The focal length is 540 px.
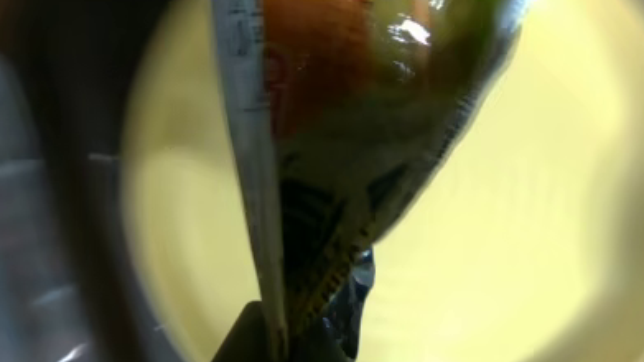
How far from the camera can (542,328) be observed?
20.9 cm

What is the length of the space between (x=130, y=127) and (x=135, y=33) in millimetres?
34

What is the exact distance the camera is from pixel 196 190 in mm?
184

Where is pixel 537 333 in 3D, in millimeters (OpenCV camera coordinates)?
(79, 56, 209)

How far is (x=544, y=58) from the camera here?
0.20 meters

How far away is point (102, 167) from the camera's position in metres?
0.18

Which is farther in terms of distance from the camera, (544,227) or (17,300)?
(544,227)

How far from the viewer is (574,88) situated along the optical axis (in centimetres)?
20.5

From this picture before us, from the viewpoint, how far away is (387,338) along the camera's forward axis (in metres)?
0.20

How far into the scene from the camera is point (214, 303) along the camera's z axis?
0.616 ft

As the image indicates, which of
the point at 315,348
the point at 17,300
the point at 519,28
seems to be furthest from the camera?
the point at 519,28

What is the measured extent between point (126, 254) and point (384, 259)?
0.305 ft

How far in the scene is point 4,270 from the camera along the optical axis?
0.18 meters

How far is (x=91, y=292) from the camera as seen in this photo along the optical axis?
0.18 metres

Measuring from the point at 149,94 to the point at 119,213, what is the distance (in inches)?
1.71

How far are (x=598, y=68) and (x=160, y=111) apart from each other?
15.9 cm

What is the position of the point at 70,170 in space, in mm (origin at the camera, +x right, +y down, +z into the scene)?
(-90, -4, 183)

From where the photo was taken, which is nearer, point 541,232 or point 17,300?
point 17,300

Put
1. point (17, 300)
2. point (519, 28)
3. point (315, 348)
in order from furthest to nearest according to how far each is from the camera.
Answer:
1. point (519, 28)
2. point (17, 300)
3. point (315, 348)

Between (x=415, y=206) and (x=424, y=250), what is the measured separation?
0.054 ft

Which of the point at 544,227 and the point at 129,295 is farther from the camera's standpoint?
the point at 544,227

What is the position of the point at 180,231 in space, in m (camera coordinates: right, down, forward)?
(-0.049, 0.017, 0.184)
